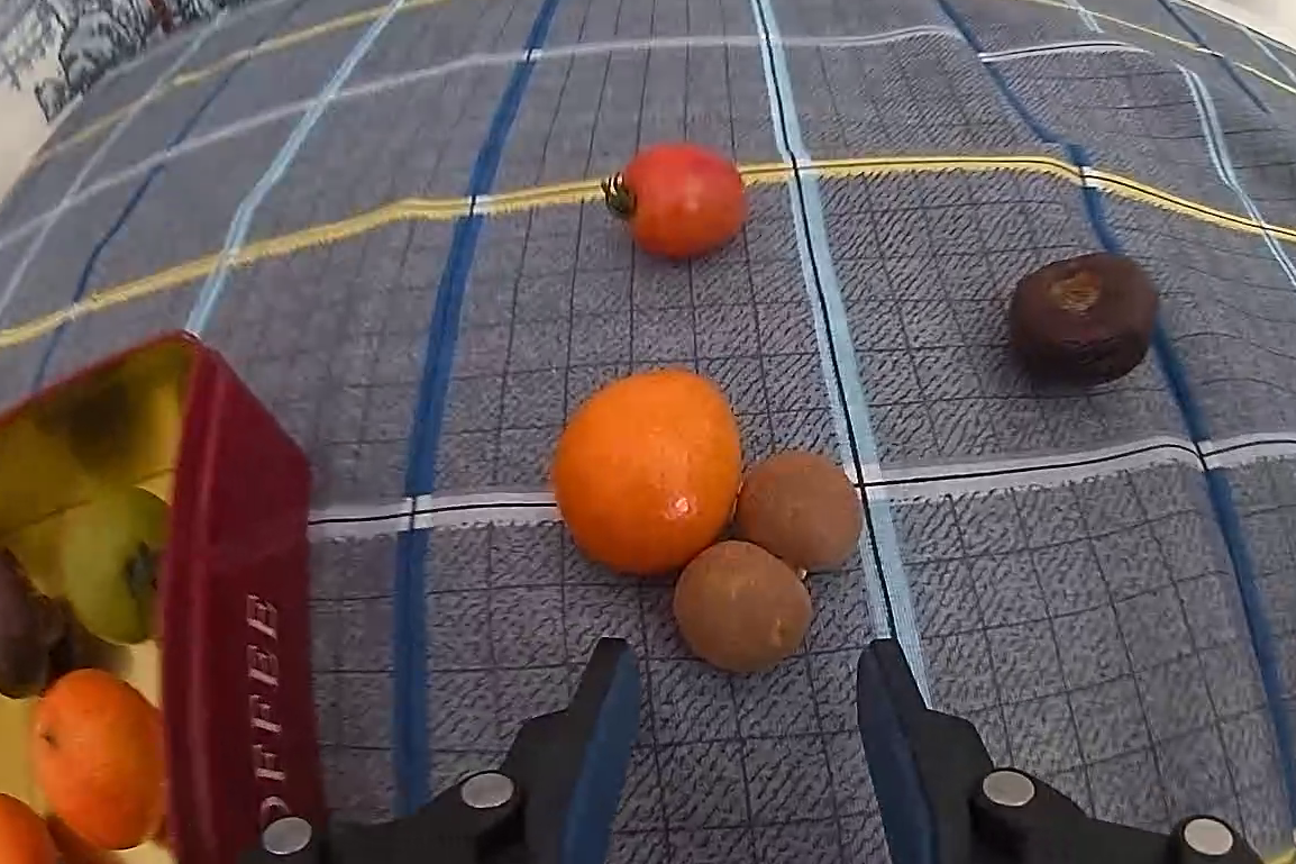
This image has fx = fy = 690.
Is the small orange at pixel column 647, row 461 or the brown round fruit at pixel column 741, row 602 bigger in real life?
the small orange
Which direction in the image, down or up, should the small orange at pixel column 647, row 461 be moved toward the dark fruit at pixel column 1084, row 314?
up
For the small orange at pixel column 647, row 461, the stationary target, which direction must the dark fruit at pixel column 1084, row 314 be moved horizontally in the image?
left
